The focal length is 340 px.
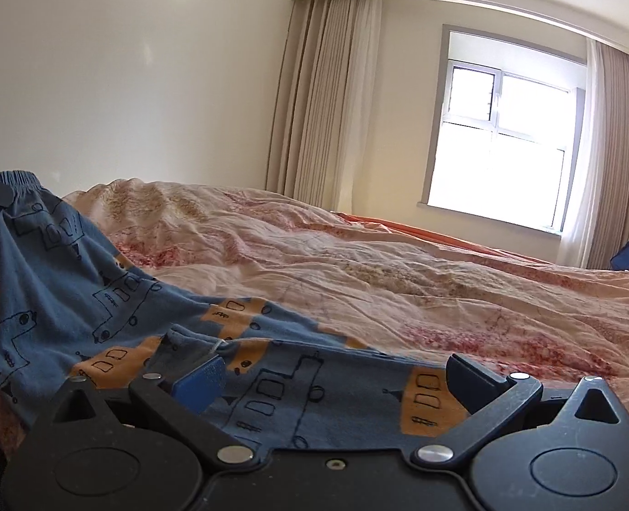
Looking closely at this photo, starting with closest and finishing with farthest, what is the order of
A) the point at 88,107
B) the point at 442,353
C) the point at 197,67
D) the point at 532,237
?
the point at 442,353
the point at 88,107
the point at 197,67
the point at 532,237

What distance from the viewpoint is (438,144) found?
253.9cm

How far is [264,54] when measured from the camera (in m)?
2.402

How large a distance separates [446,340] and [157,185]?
65.8 centimetres

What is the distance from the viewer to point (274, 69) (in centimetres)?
260.8

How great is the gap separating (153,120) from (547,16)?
9.731 ft

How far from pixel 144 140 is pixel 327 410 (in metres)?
1.835

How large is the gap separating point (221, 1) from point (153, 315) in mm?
2344

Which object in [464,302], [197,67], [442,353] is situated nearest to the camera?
[442,353]

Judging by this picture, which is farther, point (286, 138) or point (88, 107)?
point (286, 138)

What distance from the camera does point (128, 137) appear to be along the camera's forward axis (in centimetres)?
148.2

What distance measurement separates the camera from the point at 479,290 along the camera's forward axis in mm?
409

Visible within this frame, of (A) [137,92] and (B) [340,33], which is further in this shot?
(B) [340,33]

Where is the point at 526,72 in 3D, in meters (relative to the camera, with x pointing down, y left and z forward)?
(-1.882, -2.066, 2.568)

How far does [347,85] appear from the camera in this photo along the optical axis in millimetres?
2552

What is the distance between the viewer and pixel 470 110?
9.775 feet

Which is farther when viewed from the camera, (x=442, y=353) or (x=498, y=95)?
(x=498, y=95)

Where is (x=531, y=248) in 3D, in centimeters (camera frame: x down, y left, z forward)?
(-7.9, -176.0, 238.0)

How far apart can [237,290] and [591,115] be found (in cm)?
306.7

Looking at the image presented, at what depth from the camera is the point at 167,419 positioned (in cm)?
6.5

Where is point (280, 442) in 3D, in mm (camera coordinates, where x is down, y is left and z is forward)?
(92, 18, 150)

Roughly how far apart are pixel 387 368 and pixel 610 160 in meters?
2.970

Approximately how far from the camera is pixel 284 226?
66.9cm
